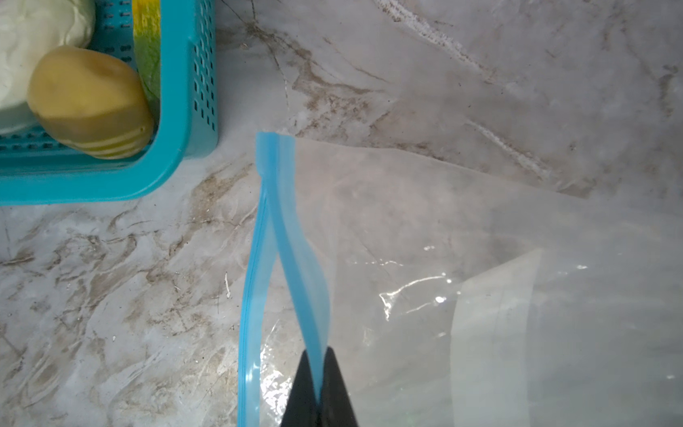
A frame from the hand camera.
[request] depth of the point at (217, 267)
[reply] 21.5 centimeters.
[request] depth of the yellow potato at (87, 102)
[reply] 15.7 centimeters.
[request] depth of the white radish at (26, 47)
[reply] 16.6 centimeters.
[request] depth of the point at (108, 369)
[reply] 21.8 centimeters.
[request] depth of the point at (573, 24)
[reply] 20.7 centimeters.
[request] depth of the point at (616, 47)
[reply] 20.7 centimeters.
